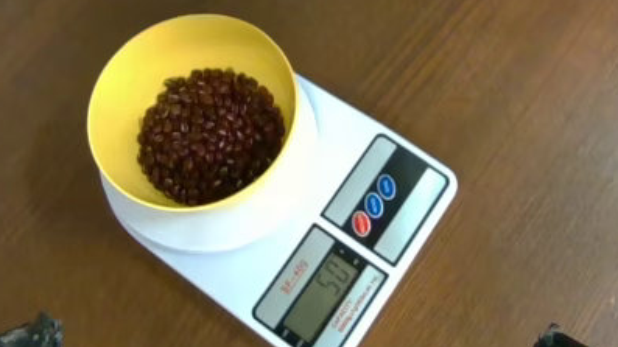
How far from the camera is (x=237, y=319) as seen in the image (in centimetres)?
32.2

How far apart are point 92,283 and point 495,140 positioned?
290 millimetres

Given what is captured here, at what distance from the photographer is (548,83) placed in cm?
35.7

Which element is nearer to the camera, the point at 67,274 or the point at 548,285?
the point at 548,285

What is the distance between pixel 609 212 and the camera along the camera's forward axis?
0.325 meters

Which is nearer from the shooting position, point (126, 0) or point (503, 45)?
point (503, 45)

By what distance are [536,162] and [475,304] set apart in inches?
4.11

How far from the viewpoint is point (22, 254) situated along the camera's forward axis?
34.9cm

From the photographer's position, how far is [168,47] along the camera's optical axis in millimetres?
311

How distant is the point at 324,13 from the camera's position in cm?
39.2

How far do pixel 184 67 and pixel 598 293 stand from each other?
29.5cm

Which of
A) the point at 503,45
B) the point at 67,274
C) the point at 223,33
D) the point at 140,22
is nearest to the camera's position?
the point at 223,33

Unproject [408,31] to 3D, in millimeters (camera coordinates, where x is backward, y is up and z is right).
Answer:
(-380, 106, 75)

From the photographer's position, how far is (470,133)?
350mm

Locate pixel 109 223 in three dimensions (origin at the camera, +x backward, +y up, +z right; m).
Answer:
(-0.351, -0.035, -0.139)

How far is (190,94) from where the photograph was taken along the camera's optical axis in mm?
323

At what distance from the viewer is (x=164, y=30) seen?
30.2cm

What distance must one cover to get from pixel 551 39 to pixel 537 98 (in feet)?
0.164

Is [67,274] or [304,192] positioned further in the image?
[67,274]

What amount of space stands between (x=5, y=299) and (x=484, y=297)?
0.318m

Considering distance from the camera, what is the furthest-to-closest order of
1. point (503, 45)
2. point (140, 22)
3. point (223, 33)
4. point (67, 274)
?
1. point (140, 22)
2. point (503, 45)
3. point (67, 274)
4. point (223, 33)

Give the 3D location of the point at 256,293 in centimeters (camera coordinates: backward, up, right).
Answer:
(-30.5, -7.2, -3.2)

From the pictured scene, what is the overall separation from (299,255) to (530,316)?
0.146m
